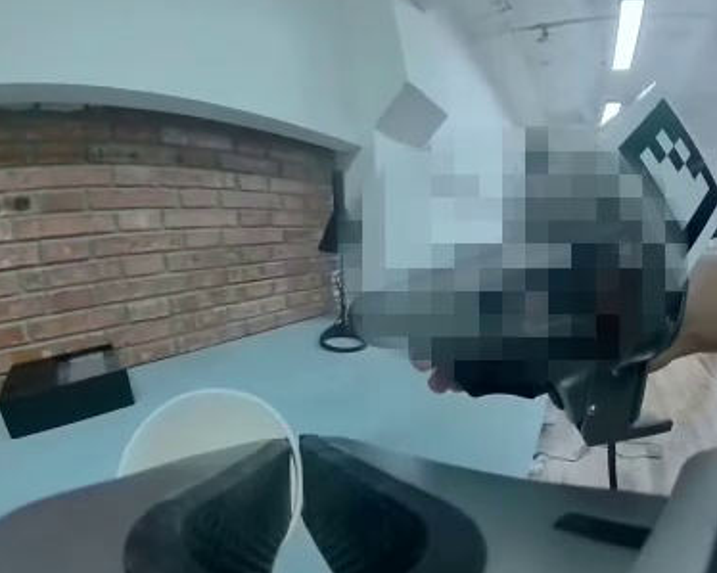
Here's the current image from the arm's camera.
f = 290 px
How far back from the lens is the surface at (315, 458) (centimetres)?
Around 9 centimetres.
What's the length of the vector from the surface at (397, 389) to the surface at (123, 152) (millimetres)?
Around 862 millimetres, point to point.
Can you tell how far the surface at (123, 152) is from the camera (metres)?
0.53 metres from the camera.
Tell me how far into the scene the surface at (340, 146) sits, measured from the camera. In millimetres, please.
1061 millimetres or so.
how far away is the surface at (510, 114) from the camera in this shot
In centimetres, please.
Estimated at 350 centimetres.
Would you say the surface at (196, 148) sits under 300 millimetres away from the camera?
No
